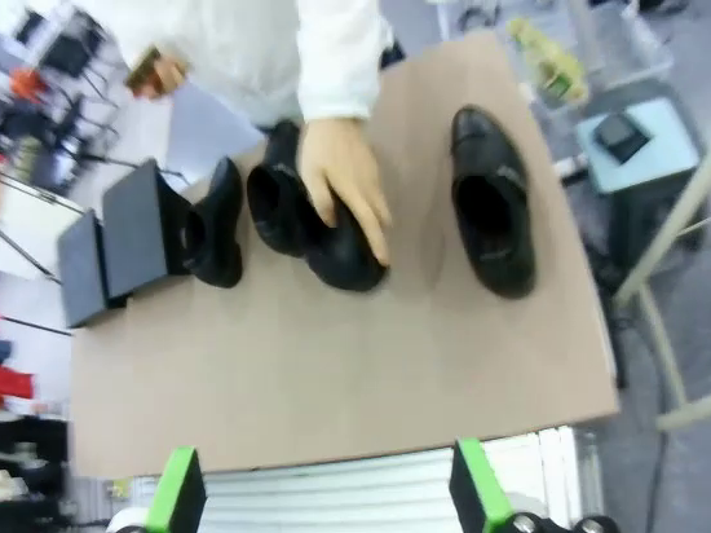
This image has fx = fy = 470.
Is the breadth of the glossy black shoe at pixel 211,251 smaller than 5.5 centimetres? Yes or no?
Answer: No
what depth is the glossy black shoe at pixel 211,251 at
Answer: 75.0 centimetres
